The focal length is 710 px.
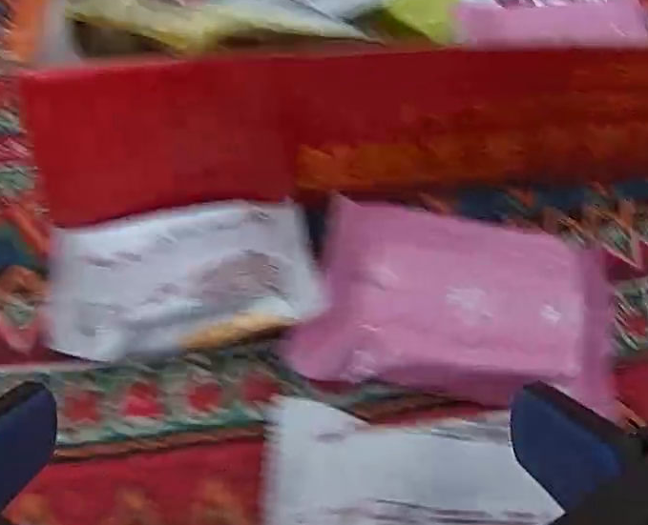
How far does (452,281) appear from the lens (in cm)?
21.1

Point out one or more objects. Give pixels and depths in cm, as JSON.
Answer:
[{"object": "pink packet", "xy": [456, 303], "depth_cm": 20.4}, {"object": "red cardboard box", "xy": [389, 131], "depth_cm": 23.4}, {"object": "white packet", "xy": [179, 274], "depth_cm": 21.3}]

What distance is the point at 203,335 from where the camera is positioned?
202mm

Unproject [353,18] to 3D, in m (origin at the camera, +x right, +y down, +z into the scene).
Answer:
(0.013, -0.105, 0.295)

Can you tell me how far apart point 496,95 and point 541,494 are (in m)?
0.131

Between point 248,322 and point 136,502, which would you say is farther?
point 248,322

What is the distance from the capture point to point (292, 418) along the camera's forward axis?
0.188m

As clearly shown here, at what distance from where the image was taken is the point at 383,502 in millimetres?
162

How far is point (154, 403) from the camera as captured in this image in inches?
7.77

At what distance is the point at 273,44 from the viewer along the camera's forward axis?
0.207 metres

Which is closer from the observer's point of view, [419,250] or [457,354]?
[457,354]

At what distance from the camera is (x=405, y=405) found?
19.9cm

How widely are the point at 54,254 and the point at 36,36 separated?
0.236 ft

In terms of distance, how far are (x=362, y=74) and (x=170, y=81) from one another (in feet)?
0.192

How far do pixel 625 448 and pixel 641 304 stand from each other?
0.502ft

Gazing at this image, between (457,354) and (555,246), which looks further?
(555,246)

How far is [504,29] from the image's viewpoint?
27.7 centimetres

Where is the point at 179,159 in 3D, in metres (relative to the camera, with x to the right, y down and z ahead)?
(-0.046, -0.033, 0.223)
